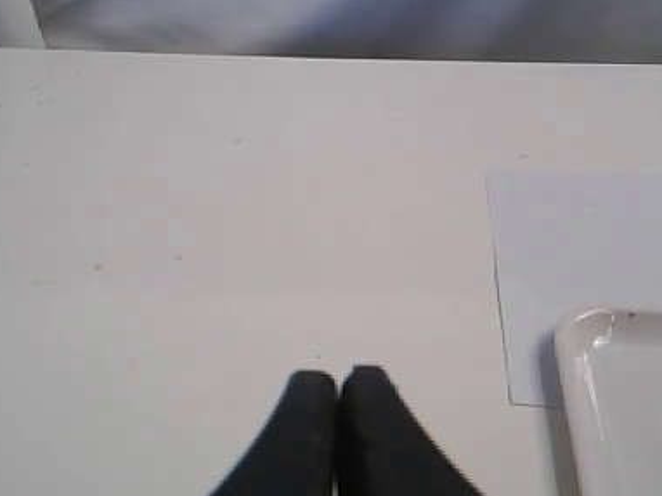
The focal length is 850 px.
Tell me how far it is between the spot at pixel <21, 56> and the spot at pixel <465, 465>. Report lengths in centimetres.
54.3
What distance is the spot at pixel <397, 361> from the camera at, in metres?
0.399
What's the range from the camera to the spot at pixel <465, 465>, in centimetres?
34.9
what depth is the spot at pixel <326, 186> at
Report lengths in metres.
0.530
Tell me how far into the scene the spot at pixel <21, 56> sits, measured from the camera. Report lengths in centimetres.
71.6
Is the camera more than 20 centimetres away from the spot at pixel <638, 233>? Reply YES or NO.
YES
